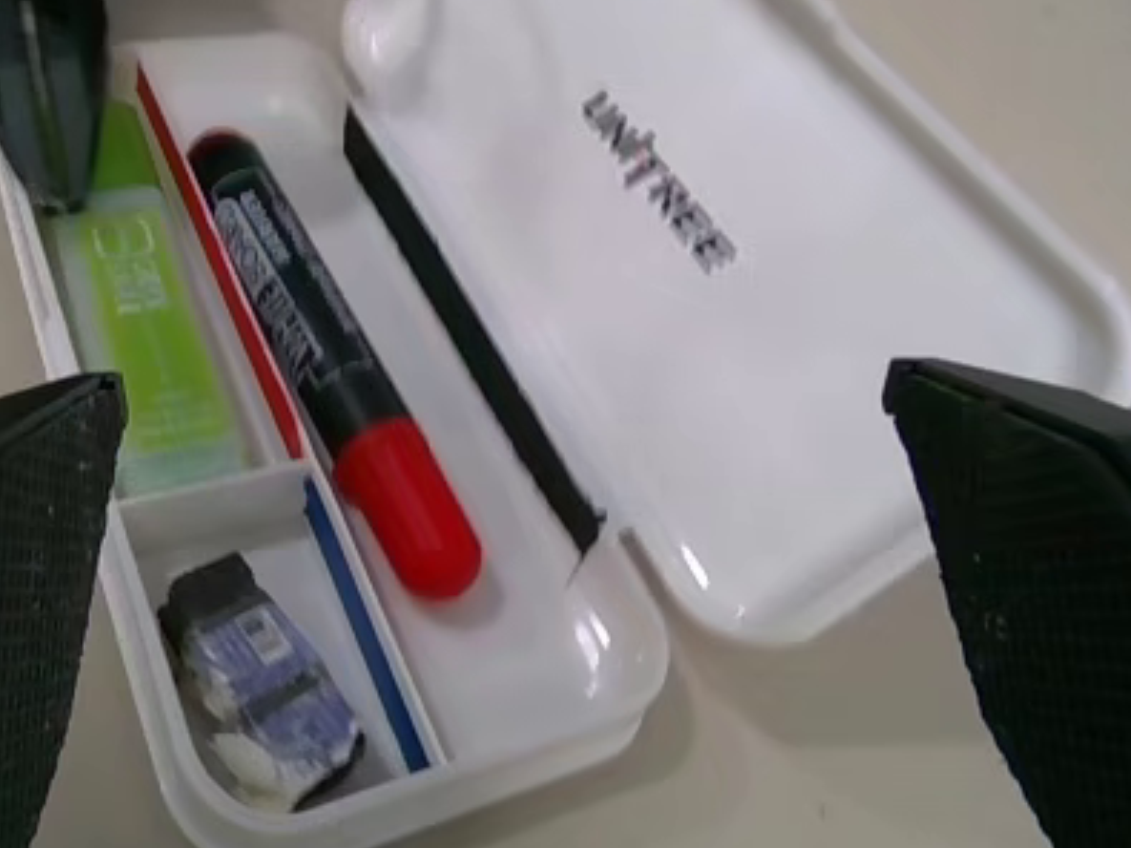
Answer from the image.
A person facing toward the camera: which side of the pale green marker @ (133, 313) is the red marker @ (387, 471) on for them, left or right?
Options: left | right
left
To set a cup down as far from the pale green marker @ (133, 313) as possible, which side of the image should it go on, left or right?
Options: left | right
right
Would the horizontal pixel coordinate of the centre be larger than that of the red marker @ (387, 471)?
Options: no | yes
yes
